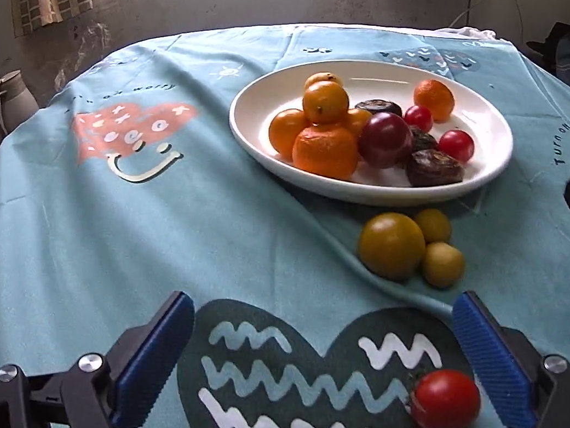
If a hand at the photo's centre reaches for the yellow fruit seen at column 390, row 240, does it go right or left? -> Right.
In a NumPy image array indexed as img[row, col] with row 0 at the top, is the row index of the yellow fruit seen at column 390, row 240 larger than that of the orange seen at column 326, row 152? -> Yes.
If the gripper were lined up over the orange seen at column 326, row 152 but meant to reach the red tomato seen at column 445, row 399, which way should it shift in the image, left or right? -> Right.
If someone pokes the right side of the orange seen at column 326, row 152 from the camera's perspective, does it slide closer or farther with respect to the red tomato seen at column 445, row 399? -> Farther.
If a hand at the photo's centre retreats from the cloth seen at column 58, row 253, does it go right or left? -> Right.
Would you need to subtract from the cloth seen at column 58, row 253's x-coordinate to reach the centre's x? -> No.
